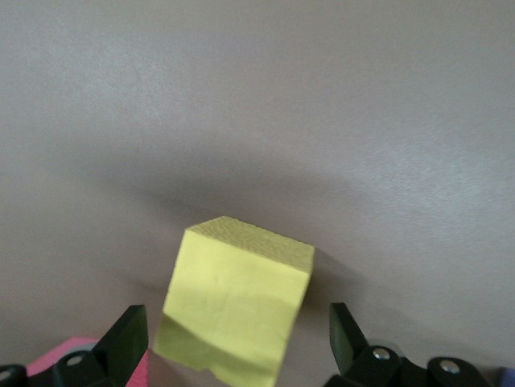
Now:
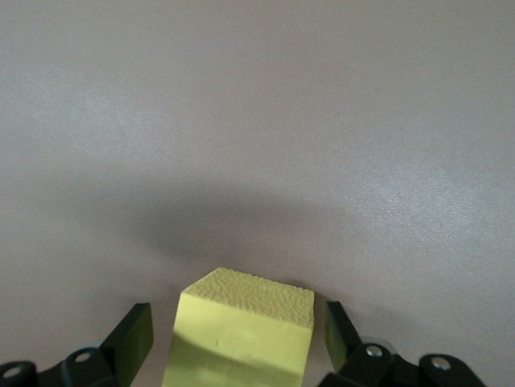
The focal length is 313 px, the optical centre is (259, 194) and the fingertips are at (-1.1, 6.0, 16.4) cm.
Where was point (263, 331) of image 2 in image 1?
[261, 271]
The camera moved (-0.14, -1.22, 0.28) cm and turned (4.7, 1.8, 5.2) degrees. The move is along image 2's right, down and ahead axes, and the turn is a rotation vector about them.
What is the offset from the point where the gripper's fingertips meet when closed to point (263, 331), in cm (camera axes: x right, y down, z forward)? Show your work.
Same point in image 1: (261, 271)
Lens distortion: small
Without the rotation = (261, 271) rotated by (-4.7, -1.8, -5.2) degrees = (259, 299)
Parallax in y = 299 − 331 = -32 px
Pixels from centre = 299 − 194 = 105 px
Depth = (focal length × move down − pixels from centre × move ahead) / parallax = (313 × (-1.22) − 105 × 0.28) / (-32) = (-381.86 − 29.4) / (-32) = -411.26 / (-32) = 12.9 cm
Right of the camera = (x − centre x) × depth / focal length = (263 − 259) × 12.9 / 313 = 0.2 cm
Down from the camera = (y − centre y) × depth / focal length = (331 − 194) × 12.9 / 313 = 5.6 cm
Offset = (right, down, depth) − fingertips = (0.2, 5.6, 12.9) − (-1.1, 6.0, 16.4) = (1.3, -0.4, -3.5) cm
Between the fingers? maybe
